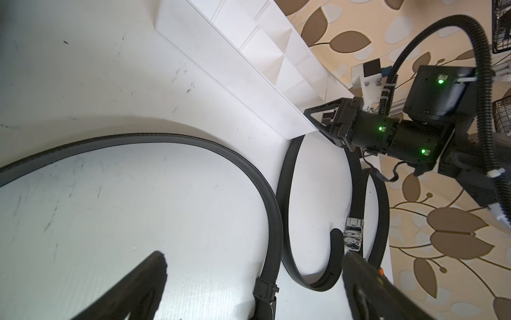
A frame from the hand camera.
What is the depth gap between the gripper fingertips and the belt at <287, 171>, along the approach direction only (cm)? Format: JSON Answer: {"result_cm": 25.1}
Fingertips to the storage roll at <235, 77>: how far (cm)? Format: JSON Answer: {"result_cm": 26.5}
Determine if the belt at <287, 171> is positioned left of the end effector. Format: JSON Answer: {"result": false}
